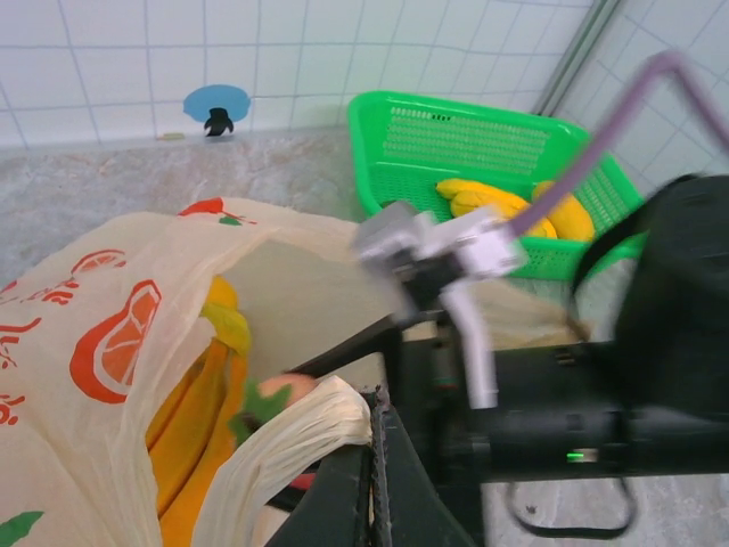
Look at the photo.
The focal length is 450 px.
Estimate depth: the surface at (439, 76). No need to be exact. Tell me briefly. Answer: Relative to the camera, the surface at (439, 76) sits at a depth of 29 inches.
Estimate depth: the surface at (502, 455). No need to be exact. Tell me briefly. Answer: Relative to the camera, the surface at (502, 455) sits at a depth of 7 inches.
Estimate depth: the surface at (195, 283). No need to be exact. Tell me briefly. Answer: Relative to the camera, the surface at (195, 283) sits at a depth of 9 inches.
Estimate depth: the surface at (474, 473). No need to be exact. Tell me briefly. Answer: Relative to the camera, the surface at (474, 473) sits at a depth of 6 inches.
